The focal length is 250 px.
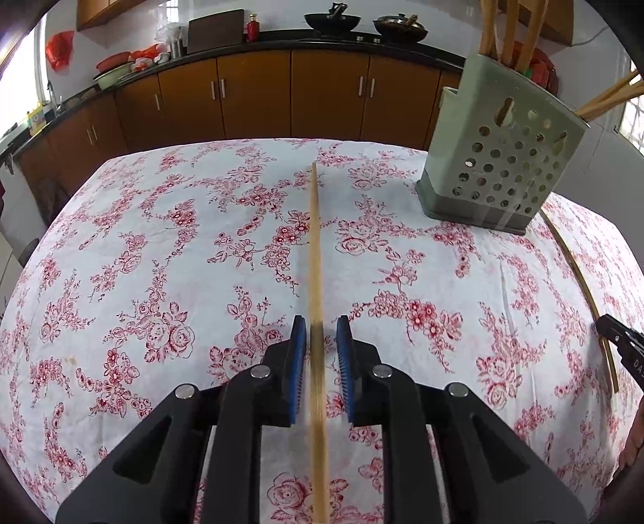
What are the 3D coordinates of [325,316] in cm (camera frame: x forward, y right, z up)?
(13.4, 0.2, -3.0)

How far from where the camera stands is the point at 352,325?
131 mm

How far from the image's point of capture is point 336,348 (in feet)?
0.400

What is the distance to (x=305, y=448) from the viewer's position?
89 millimetres

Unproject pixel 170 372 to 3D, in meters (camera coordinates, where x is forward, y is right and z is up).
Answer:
(0.105, -0.080, -0.059)

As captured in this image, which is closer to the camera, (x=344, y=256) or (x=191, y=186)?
(x=344, y=256)

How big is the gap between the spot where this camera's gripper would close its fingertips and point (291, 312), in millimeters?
18

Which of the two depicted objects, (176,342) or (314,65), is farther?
(314,65)

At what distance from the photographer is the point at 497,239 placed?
186 millimetres

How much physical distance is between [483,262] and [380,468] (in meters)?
0.160

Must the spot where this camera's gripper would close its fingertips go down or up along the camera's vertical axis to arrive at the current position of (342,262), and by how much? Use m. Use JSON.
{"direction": "up", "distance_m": 0.035}

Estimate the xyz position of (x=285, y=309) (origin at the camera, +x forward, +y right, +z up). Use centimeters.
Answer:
(13.5, -2.0, -2.6)

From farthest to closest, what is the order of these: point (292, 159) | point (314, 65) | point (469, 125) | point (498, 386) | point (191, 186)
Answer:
point (314, 65), point (292, 159), point (191, 186), point (469, 125), point (498, 386)

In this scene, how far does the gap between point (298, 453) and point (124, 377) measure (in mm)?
104

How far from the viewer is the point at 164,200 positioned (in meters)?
0.195

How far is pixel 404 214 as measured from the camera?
0.637 ft

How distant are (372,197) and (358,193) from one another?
12 mm

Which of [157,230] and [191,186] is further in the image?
[191,186]

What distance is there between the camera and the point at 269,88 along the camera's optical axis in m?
0.994

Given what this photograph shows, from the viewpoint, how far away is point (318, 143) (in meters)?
0.261

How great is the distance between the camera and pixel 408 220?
0.190 m

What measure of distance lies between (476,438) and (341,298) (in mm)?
105

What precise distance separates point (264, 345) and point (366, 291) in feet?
0.218

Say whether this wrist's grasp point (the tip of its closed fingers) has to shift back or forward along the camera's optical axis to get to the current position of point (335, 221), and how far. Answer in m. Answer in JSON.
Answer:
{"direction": "forward", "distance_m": 0.053}

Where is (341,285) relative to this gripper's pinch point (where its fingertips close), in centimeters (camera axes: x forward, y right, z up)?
(1.7, 1.2, 2.1)

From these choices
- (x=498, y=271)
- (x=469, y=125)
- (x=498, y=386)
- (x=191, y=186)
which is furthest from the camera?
(x=191, y=186)

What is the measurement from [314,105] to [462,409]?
1.319 metres
